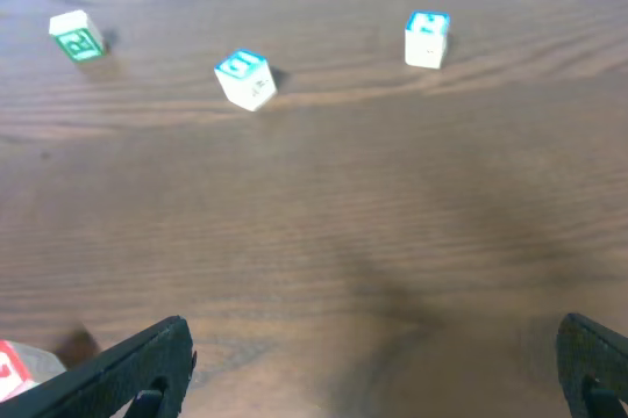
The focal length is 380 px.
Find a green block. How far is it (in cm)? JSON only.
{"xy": [78, 44], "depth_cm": 34.7}
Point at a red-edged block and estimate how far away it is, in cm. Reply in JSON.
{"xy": [29, 365], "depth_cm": 17.6}
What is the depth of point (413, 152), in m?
0.262
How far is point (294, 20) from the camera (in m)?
0.371
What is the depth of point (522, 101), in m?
0.281
